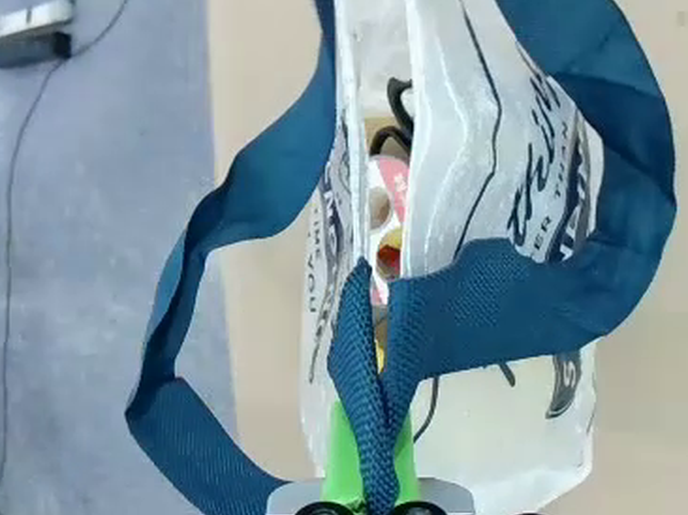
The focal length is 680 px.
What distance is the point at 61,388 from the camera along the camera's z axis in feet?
5.48

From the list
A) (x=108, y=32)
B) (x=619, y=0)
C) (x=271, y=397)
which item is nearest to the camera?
(x=619, y=0)

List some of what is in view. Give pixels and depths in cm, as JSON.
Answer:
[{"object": "navy handle", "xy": [378, 391], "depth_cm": 12.8}]

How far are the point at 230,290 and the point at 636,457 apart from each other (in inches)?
13.95

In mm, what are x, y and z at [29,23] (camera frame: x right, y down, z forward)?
(-818, -593, 1561)

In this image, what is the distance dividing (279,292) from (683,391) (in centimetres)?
32.6

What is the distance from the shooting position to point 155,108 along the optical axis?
1.51 meters

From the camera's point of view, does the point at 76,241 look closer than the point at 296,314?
No

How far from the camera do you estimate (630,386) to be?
1.547 ft

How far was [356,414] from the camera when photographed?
0.13 m

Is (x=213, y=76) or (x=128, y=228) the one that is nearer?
(x=213, y=76)

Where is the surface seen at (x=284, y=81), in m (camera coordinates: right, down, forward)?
(-0.047, -0.137, 0.519)

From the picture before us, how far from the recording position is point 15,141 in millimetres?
1646

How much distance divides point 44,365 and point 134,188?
55.9 centimetres

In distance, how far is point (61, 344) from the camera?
1.66 meters

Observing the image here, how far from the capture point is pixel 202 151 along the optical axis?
4.846 ft

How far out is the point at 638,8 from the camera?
44.7cm

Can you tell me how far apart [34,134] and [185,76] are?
18.72 inches
